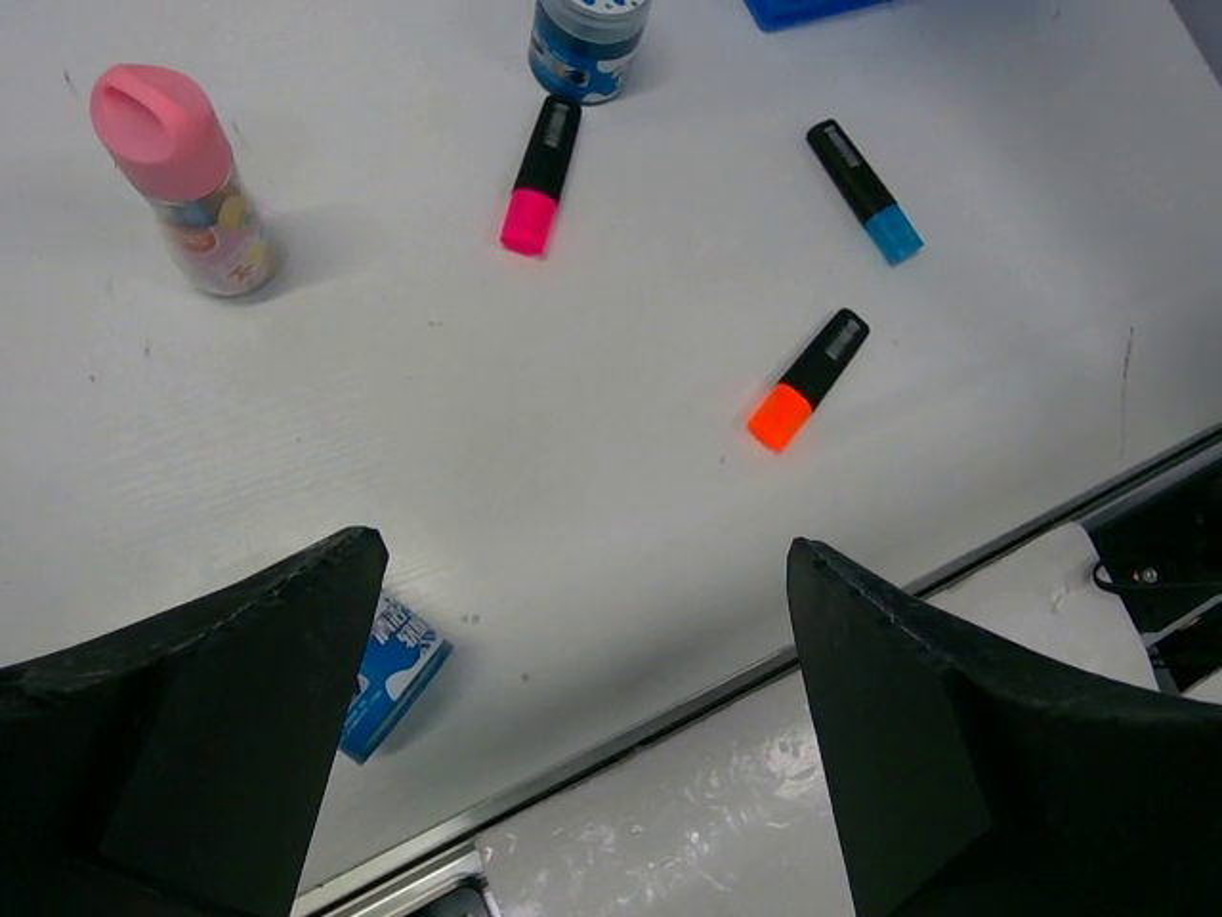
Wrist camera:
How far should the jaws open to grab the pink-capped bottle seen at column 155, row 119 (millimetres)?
38mm wide.
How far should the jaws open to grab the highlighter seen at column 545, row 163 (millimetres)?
26mm wide.
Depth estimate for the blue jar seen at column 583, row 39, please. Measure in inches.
Its depth is about 16.3in.
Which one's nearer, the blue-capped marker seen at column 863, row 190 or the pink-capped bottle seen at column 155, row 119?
The pink-capped bottle is the nearer one.
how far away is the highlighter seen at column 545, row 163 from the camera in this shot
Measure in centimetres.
Roughly 43.1cm from the viewpoint.
